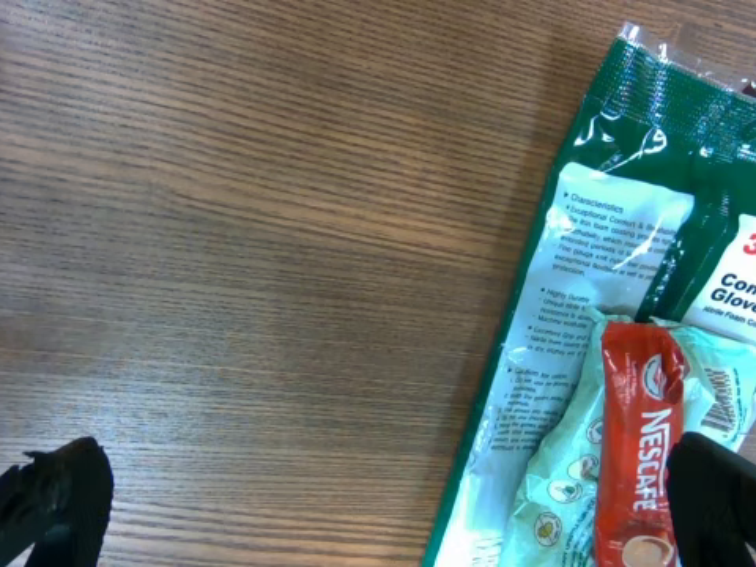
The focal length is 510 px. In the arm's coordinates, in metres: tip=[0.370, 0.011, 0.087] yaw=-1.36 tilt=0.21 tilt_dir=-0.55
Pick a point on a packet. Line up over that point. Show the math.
Packet: at (712, 197)
Going straight down, the gripper lands at: (361, 296)
Gap right in the picture ≈ 0.129 m
Gap up in the picture ≈ 0.037 m
Picture right, in the arm's axes = (cos(yaw), sin(yaw)) = (cos(-1.36), sin(-1.36)) = (0.209, -0.978)
Picture up, in the arm's axes = (-sin(yaw), cos(yaw)) = (0.978, 0.209)
Move = gap right × picture right + gap up × picture up = 0.129 × (0.209, -0.978) + 0.037 × (0.978, 0.209) = (0.063, -0.118) m
New position = tip + move = (0.370, 0.011) + (0.063, -0.118) = (0.433, -0.107) m
Distance to move = √(0.063² + (-0.118)²) = 0.134 m
Lined up before the move (within 0.02 m)? 0.134 ≥ 0.02, so no
